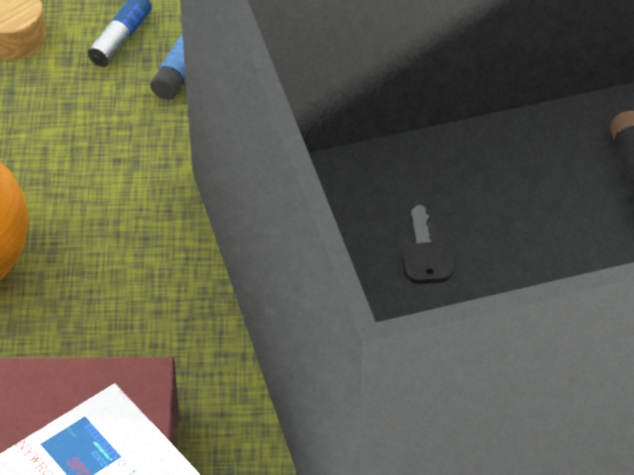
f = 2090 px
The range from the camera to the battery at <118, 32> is 1172 millimeters.
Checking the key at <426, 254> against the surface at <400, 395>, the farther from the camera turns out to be the key at <426, 254>.
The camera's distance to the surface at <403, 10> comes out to 1065 millimeters.
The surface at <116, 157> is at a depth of 1127 millimeters.
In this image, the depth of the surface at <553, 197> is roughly 1103 millimeters.
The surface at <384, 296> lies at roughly 1060 millimeters from the camera.
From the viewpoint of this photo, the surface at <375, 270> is 1071 millimeters away.
